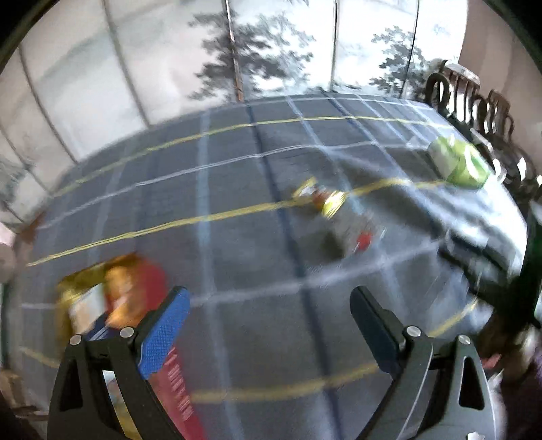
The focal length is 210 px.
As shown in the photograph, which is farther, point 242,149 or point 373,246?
point 242,149

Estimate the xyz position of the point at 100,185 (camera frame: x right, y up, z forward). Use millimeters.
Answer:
(-370, 97, 336)

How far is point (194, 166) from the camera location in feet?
1.07

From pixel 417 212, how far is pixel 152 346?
0.32 m

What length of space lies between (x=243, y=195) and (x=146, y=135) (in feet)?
1.16

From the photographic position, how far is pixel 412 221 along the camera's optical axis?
242 millimetres

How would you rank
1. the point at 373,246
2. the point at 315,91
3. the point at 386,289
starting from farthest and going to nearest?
1. the point at 315,91
2. the point at 373,246
3. the point at 386,289

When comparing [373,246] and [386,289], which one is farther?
[373,246]

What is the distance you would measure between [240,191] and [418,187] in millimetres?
290

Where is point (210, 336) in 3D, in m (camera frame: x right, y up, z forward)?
(-0.063, -0.111, 0.191)

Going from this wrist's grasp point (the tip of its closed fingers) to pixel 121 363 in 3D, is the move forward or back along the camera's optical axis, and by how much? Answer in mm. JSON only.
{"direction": "back", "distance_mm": 84}

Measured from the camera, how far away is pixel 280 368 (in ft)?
0.56

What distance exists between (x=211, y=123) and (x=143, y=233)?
0.28 meters

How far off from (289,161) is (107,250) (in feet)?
1.06

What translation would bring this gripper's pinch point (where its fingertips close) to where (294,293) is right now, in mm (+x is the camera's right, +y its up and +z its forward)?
(25, -32, 81)

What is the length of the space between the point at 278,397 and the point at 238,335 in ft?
0.26

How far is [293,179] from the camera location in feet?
0.96

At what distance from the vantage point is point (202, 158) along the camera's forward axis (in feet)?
1.11

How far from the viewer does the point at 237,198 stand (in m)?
0.28

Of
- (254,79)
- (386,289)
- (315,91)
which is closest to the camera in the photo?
(386,289)

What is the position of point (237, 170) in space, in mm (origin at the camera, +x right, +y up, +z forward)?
(-51, 94, 314)

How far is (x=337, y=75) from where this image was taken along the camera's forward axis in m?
0.82

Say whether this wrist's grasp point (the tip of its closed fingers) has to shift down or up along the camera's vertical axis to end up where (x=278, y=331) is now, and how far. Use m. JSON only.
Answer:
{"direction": "down", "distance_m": 0.067}

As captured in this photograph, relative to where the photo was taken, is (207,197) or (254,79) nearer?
(207,197)

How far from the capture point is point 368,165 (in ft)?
0.96

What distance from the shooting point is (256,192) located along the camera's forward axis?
0.29m

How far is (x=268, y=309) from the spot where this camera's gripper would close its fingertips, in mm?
87
